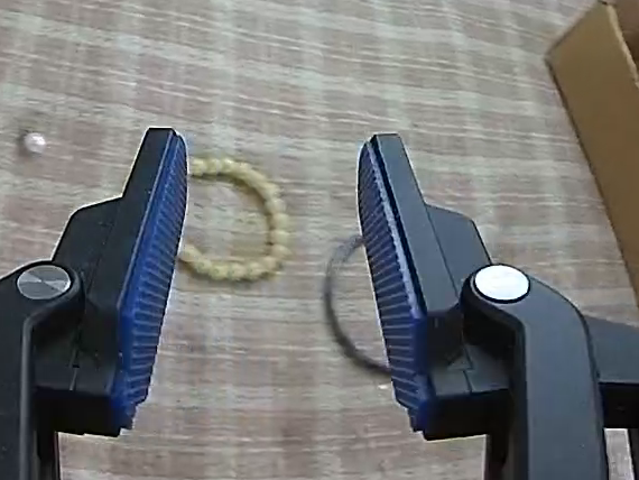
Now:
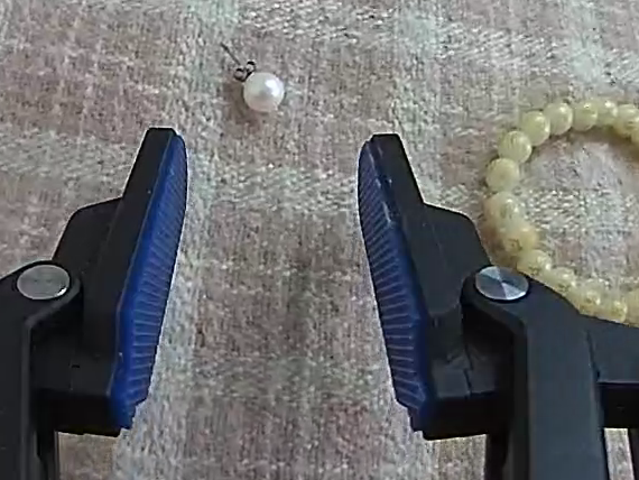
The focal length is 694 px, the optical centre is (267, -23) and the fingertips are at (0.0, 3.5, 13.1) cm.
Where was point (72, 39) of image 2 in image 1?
out of view
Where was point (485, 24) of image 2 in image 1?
[160, 112]
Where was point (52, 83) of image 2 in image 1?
out of view
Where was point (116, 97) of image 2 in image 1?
out of view
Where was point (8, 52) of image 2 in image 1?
out of view
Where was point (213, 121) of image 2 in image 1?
[12, 156]
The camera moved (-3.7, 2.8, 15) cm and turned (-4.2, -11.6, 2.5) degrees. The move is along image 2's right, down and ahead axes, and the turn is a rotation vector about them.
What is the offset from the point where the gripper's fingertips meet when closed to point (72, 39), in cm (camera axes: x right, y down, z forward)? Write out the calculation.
Same point in image 1: out of view, so can't triangulate
Depth by eye ≈ 14.6 cm
Right of the camera = (x − centre x) × depth / focal length = (72 − 267) × 14.6 / 694 = -4.1 cm
Down from the camera = (y − centre y) × depth / focal length = (39 − (-23)) × 14.6 / 694 = 1.3 cm
Offset = (right, down, depth) − fingertips = (-4.1, 1.3, 14.6) − (0.0, 3.5, 13.1) = (-4.1, -2.2, 1.5) cm
Between the fingers? no
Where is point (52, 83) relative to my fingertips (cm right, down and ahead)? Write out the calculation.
Same point in image 1: out of view, so can't triangulate
Depth by eye ≈ 13.9 cm
Right of the camera ≈ -4.5 cm
Down from the camera ≈ 2.2 cm
Offset = (right, down, depth) − fingertips = (-4.5, 2.2, 13.9) − (0.0, 3.5, 13.1) = (-4.5, -1.3, 0.8) cm
Between the fingers? maybe
